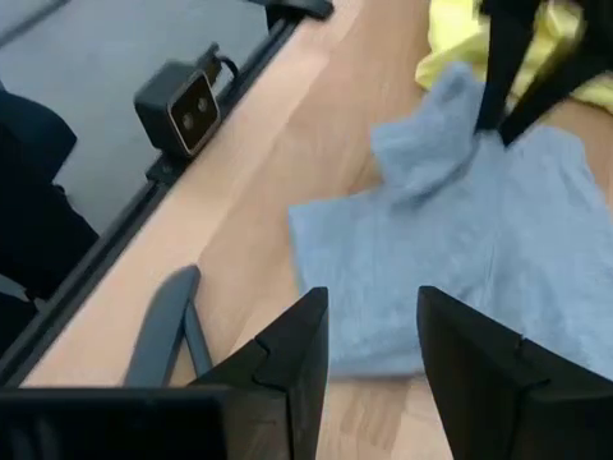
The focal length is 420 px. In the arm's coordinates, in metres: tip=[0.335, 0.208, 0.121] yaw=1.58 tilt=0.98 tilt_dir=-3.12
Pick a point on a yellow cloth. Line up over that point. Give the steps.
Yellow cloth: pixel (459, 26)
Going straight down, the gripper lands at: (356, 410)
Offset right in the image ≈ 0.086 m
Offset up in the image ≈ 0.269 m
Image right, in the arm's axes = (cos(yaw), sin(yaw)) = (cos(1.58), sin(1.58)) = (-0.009, 1.000)
Image up, in the arm's axes = (-sin(yaw), cos(yaw)) = (-1.000, -0.009)
Move = offset right × image right + offset up × image up = 0.086 × (-0.009, 1.000) + 0.269 × (-1.000, -0.009) = (-0.270, 0.084) m
Target = tip + move = (0.335, 0.208) + (-0.270, 0.084) = (0.065, 0.292) m
Distance to move = √((-0.270)² + 0.084²) = 0.283 m
Lined up already (within 0.02 m)? 0.283 ≥ 0.02, so no
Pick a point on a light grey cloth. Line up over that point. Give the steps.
Light grey cloth: pixel (484, 224)
Going straight down, the gripper lands at: (356, 410)
Offset right in the image ≈ 0.083 m
Offset up in the image ≈ 0.107 m
Image right, in the arm's axes = (cos(yaw), sin(yaw)) = (cos(1.58), sin(1.58)) = (-0.009, 1.000)
Image up, in the arm's axes = (-sin(yaw), cos(yaw)) = (-1.000, -0.009)
Move = offset right × image right + offset up × image up = 0.083 × (-0.009, 1.000) + 0.107 × (-1.000, -0.009) = (-0.108, 0.082) m
Target = tip + move = (0.335, 0.208) + (-0.108, 0.082) = (0.227, 0.290) m
Distance to move = √((-0.108)² + 0.082²) = 0.136 m
Lined up already (within 0.02 m)? 0.136 ≥ 0.02, so no
